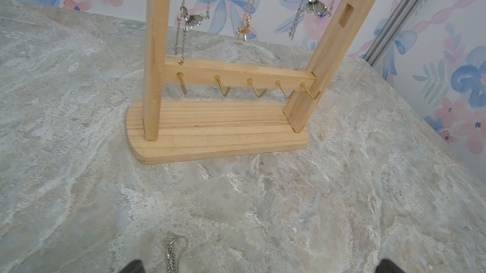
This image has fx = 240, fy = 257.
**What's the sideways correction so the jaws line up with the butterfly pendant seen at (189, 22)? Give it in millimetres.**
The horizontal offset in the image from the tool tip to the butterfly pendant seen at (189, 22) is 64 mm to the left.

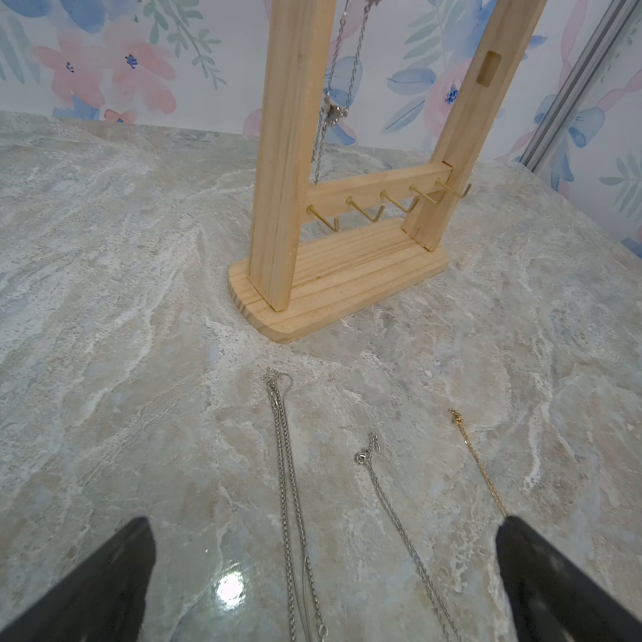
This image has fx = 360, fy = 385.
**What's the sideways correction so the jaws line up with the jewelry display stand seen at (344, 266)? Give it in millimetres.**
The horizontal offset in the image from the tool tip to the jewelry display stand seen at (344, 266) is 16 mm to the right.

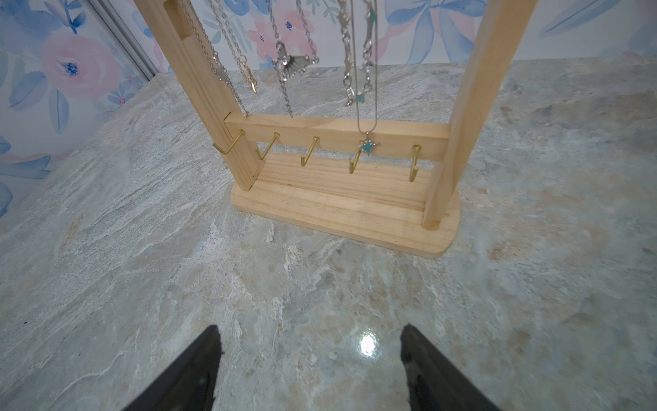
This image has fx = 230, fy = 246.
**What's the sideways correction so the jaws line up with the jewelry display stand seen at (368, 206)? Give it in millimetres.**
The horizontal offset in the image from the tool tip to the jewelry display stand seen at (368, 206) is 54 mm to the right.

